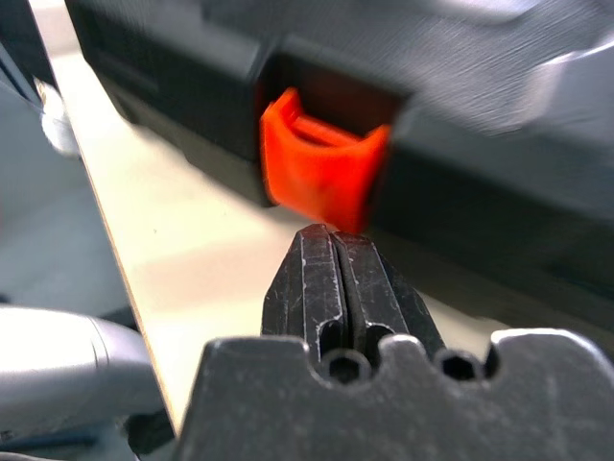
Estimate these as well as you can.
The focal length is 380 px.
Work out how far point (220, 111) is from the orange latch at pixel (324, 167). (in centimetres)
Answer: 4.1 cm
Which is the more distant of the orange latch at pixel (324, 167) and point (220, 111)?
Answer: point (220, 111)
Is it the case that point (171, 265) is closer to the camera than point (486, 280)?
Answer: no
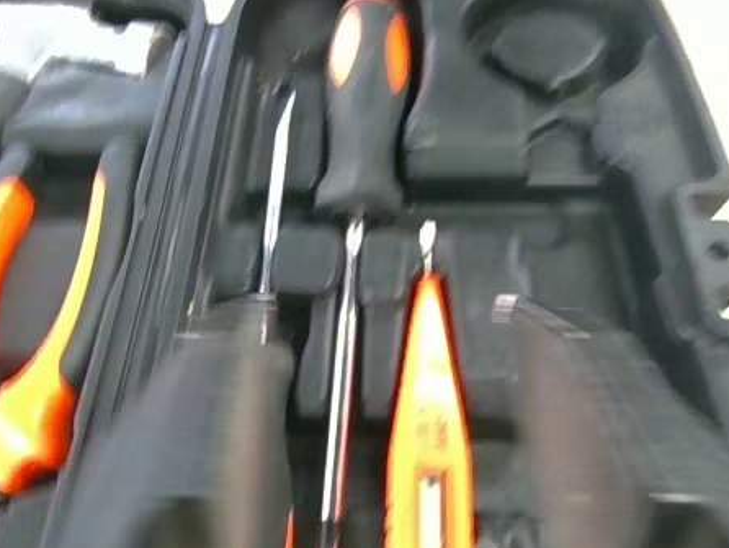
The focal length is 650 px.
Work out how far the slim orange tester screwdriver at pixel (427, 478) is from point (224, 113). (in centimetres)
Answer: 12.8 cm
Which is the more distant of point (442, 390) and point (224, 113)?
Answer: point (224, 113)
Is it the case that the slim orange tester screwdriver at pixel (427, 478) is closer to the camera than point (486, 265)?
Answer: yes
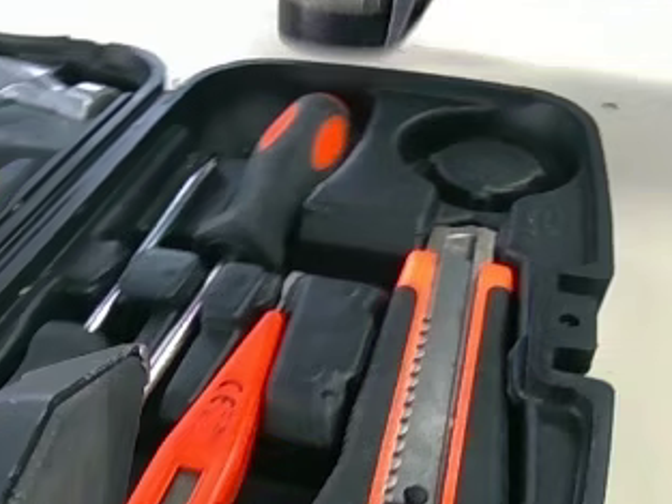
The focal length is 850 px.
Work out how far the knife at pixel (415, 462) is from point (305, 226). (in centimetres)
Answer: 9.3 cm
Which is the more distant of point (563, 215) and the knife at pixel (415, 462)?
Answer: point (563, 215)
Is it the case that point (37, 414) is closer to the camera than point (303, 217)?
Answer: yes
